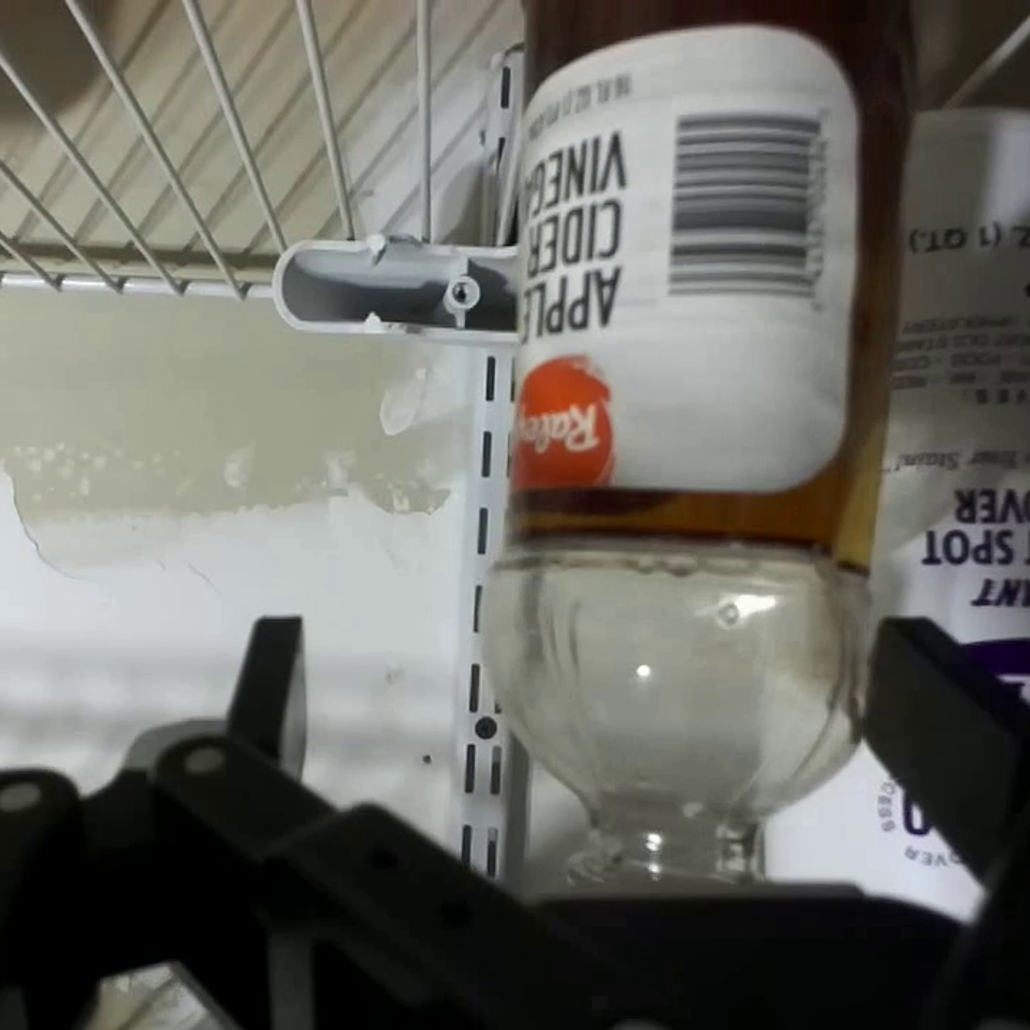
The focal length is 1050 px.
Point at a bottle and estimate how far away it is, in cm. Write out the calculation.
Pixel: (713, 145)
Opposite edges: (515, 427), (879, 453)
Size in the image = √((879 - 515)² + (453 - 427)²) = 365 px
Real size ≈ 5.1 cm
Distance = focal length × real size / size in the image = 1050 × 5.1 / 365 = 14.7 cm
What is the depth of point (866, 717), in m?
0.156
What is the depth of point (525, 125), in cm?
16.7
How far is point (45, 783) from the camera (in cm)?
10.9
